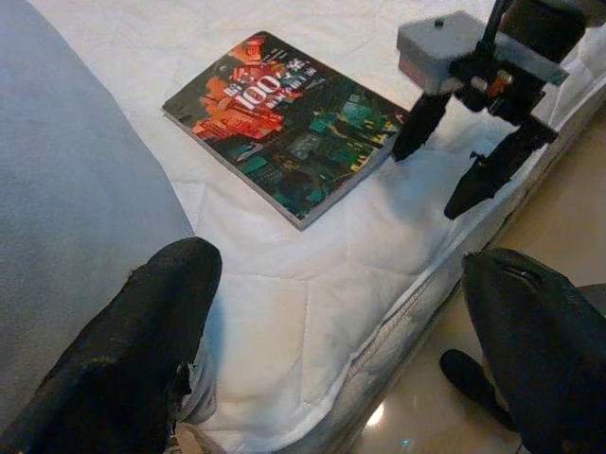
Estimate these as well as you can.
If I drew a straight line from the spot at pixel (289, 195) to the spot at pixel (419, 31), how long would it be? Report lengths in centimetres. No need to be exact. Number only.
16
Where in the image do you see a book, and how far from the camera (in centimetres)?
(285, 118), 37 centimetres
